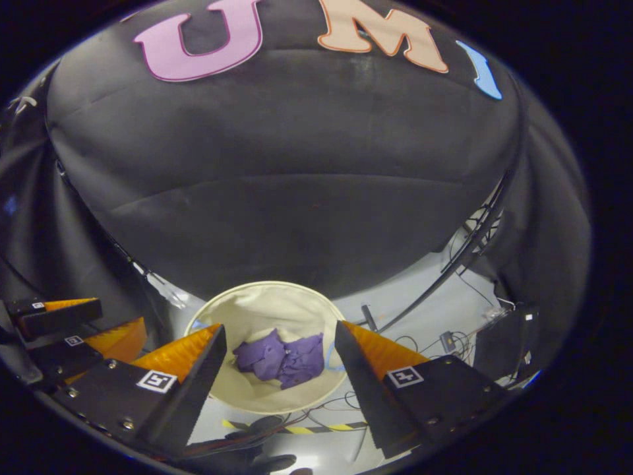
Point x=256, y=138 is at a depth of 0.363 m.
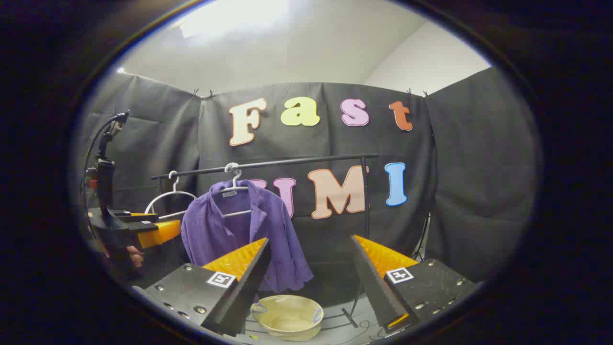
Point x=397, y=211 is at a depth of 0.833 m.
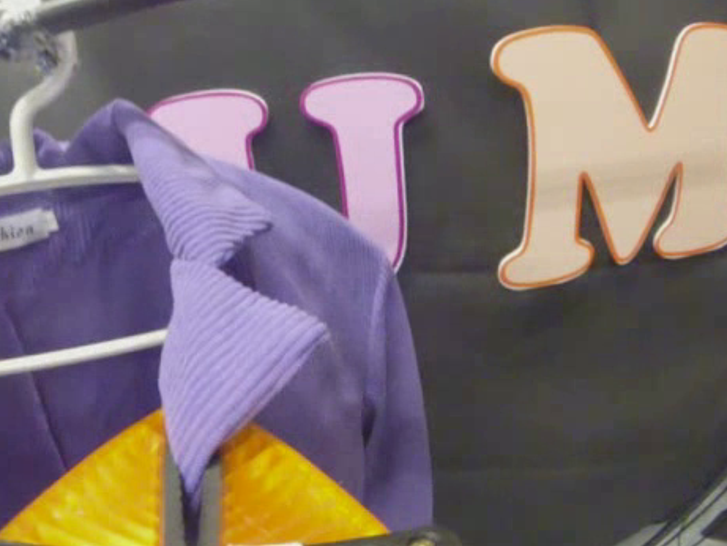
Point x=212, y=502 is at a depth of 0.092 m.
